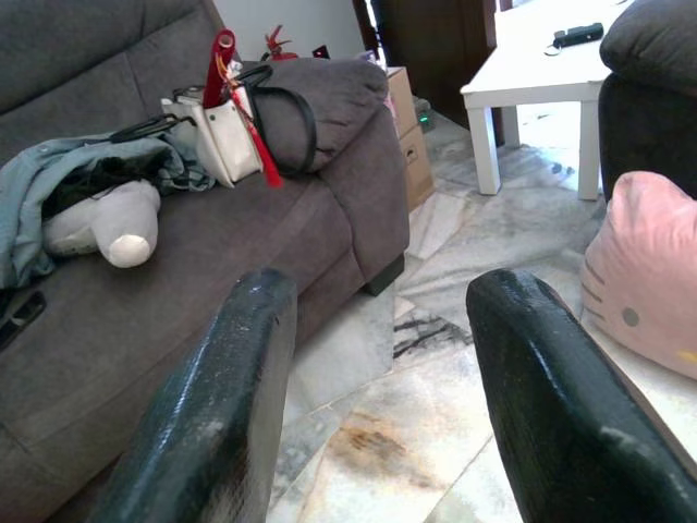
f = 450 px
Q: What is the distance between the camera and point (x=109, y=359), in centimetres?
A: Roughly 71.2cm.
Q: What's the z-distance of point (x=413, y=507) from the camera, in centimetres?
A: It's about 75.8cm away.
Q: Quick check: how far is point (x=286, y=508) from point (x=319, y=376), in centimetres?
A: It's about 28.3cm.
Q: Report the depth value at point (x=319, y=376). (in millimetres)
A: Estimated at 1016mm.
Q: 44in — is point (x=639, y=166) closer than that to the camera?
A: yes
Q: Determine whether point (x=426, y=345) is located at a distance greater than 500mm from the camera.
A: yes
